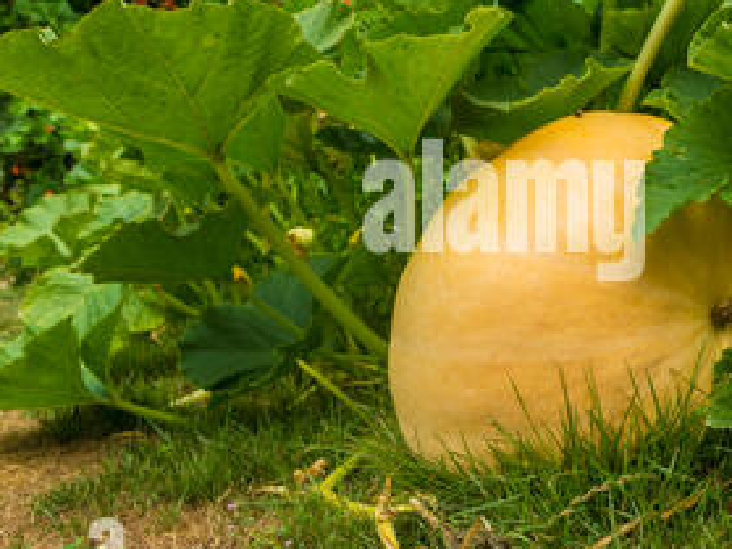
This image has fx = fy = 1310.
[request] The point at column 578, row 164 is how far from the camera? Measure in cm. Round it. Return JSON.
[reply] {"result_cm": 151}
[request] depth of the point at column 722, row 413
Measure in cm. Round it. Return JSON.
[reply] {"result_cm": 137}
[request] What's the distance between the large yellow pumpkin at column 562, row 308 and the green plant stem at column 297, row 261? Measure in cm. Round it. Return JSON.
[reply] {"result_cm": 39}
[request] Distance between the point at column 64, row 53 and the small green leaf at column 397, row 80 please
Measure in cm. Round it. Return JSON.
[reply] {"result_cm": 36}
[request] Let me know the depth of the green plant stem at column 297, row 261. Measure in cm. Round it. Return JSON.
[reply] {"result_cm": 166}
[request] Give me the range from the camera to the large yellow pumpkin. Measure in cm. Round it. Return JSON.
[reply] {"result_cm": 145}
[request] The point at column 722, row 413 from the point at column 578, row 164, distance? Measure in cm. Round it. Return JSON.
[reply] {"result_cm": 34}
